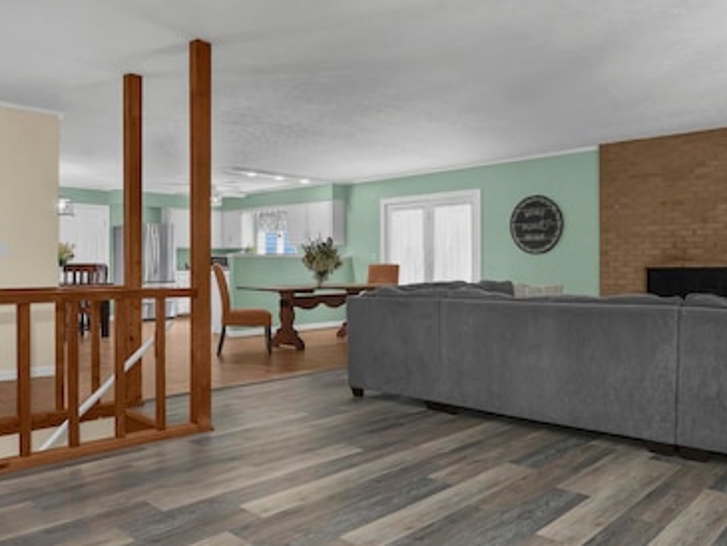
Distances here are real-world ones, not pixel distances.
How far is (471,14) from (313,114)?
8.73 ft

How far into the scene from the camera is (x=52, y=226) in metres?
5.72

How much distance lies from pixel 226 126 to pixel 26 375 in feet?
12.6

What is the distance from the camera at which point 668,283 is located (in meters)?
6.88

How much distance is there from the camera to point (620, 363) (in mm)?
3429

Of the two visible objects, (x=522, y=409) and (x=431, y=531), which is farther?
(x=522, y=409)

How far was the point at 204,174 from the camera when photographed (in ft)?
12.9

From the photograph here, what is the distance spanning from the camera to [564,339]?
3634mm

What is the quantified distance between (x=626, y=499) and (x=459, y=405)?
156 cm

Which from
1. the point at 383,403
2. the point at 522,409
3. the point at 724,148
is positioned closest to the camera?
the point at 522,409

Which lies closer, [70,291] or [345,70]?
[70,291]

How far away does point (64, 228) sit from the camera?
10906 millimetres

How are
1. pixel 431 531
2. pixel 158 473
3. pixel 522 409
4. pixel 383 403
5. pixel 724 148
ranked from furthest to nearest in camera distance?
1. pixel 724 148
2. pixel 383 403
3. pixel 522 409
4. pixel 158 473
5. pixel 431 531

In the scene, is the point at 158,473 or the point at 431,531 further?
the point at 158,473

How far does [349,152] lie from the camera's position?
7872 millimetres

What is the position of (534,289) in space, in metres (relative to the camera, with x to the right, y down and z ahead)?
(1.55, 0.15, 5.67)

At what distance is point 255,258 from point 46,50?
6.37m

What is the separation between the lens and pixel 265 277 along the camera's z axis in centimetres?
1034

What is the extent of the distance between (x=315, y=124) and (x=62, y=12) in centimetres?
310

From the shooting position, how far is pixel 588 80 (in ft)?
15.8

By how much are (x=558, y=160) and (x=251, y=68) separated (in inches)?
184

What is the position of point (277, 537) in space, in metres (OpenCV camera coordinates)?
(-0.31, 0.97, 2.32)

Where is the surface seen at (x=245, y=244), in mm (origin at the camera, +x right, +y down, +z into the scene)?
(-2217, -552, 11839)
